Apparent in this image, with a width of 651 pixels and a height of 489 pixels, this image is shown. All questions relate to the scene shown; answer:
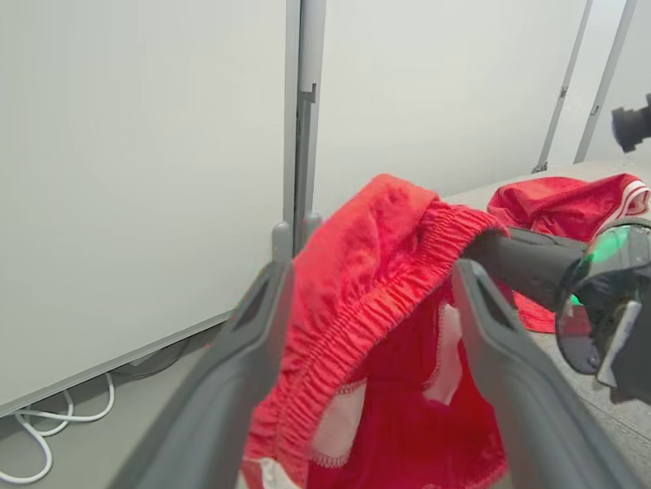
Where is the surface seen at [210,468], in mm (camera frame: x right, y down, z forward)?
(-17, 33, 65)

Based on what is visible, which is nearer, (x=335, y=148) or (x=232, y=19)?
(x=232, y=19)

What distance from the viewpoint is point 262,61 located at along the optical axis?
68.5 cm

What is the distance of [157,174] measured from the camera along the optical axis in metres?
0.658

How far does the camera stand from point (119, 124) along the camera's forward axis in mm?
600

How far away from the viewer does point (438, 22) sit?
86.7 cm

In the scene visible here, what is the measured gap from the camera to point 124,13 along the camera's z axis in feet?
1.803

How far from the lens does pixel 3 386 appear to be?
0.647 metres

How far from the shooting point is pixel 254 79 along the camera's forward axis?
0.690 metres

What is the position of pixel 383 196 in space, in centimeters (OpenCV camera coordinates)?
(2.3, -1.9, 16.2)

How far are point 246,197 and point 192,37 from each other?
266 mm

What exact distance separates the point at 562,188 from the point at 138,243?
609mm

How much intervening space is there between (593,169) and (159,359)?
105.0 centimetres

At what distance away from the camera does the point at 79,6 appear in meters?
0.520

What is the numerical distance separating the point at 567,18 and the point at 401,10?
693 millimetres

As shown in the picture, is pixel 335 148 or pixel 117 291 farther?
pixel 335 148

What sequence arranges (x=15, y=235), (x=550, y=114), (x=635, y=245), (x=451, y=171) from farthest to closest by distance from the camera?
(x=550, y=114)
(x=451, y=171)
(x=15, y=235)
(x=635, y=245)

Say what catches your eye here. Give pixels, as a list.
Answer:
- held garment (370, 360)
